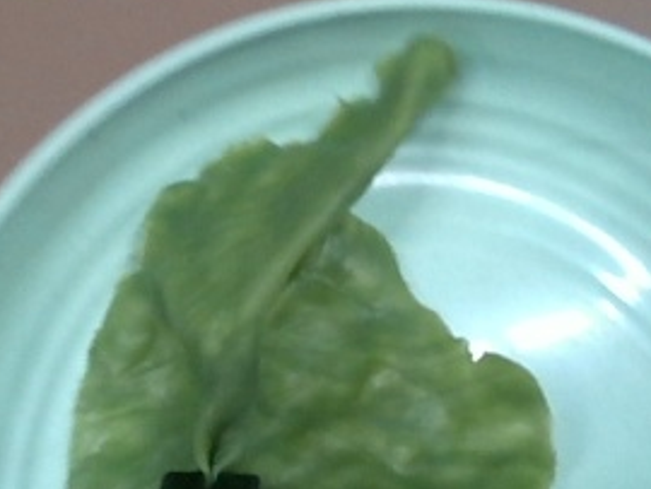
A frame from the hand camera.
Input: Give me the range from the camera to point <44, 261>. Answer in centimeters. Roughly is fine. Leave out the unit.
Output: 17
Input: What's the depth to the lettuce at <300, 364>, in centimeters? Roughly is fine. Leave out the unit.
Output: 16
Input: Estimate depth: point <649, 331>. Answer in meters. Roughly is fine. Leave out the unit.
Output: 0.19
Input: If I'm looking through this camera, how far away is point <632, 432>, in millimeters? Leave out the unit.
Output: 180
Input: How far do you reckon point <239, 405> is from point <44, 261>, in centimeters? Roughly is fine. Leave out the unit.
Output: 4
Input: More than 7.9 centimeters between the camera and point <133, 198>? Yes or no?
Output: yes
